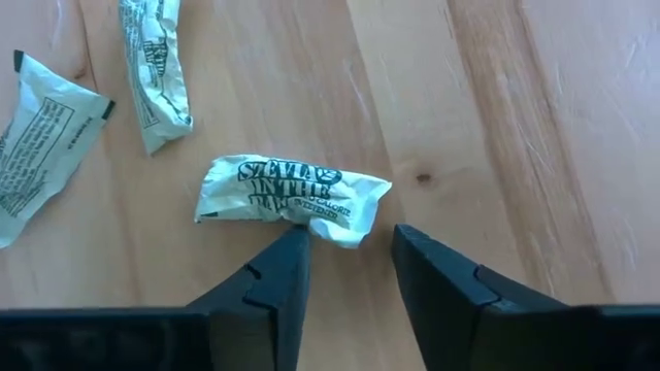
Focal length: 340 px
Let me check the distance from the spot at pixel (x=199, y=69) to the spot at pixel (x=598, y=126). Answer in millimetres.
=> 125 millimetres
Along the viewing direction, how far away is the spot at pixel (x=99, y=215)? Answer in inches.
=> 4.1 inches
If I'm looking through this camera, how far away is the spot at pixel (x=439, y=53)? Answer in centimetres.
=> 10.4 centimetres
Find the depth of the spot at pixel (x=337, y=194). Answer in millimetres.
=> 94 millimetres
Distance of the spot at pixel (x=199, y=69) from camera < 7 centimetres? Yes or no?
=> no
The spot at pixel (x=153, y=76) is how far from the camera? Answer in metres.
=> 0.097 metres
